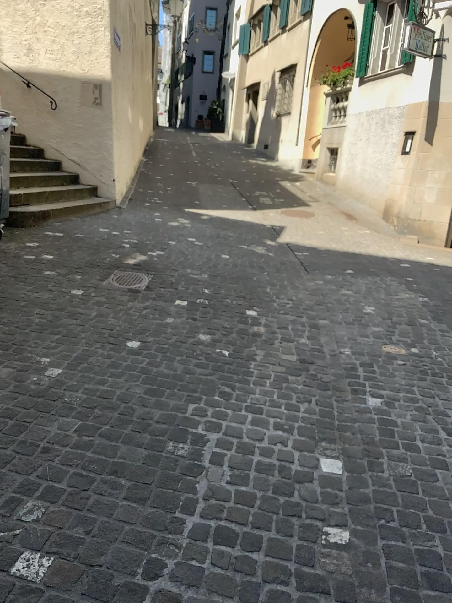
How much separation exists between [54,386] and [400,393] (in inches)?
77.7

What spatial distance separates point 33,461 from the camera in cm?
206

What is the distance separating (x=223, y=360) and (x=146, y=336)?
1.89 feet

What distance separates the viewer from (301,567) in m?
1.70

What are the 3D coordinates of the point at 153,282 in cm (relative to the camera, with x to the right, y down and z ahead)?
(-67, -15, 456)

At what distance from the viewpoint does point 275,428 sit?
98.1 inches

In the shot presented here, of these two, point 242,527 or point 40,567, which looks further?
point 242,527

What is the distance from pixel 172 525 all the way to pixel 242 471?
44 centimetres

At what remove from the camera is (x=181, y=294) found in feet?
14.2

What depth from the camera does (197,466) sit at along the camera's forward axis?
2150 millimetres

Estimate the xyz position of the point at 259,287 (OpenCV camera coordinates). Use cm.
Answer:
(31, -12, 485)

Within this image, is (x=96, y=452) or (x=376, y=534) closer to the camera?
(x=376, y=534)

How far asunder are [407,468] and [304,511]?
2.03ft

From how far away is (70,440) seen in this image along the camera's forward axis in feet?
7.26

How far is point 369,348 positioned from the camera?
12.0ft

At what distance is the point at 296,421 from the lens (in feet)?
8.46

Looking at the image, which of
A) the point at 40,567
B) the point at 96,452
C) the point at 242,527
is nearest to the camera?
the point at 40,567

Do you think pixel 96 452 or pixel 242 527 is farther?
pixel 96 452

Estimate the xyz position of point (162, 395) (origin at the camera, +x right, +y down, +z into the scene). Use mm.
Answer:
(-343, 511, 2674)

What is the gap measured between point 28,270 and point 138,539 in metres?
3.31

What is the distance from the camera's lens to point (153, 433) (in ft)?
7.67

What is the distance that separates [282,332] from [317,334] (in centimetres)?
28

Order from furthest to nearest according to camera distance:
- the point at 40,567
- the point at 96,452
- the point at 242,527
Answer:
the point at 96,452 → the point at 242,527 → the point at 40,567
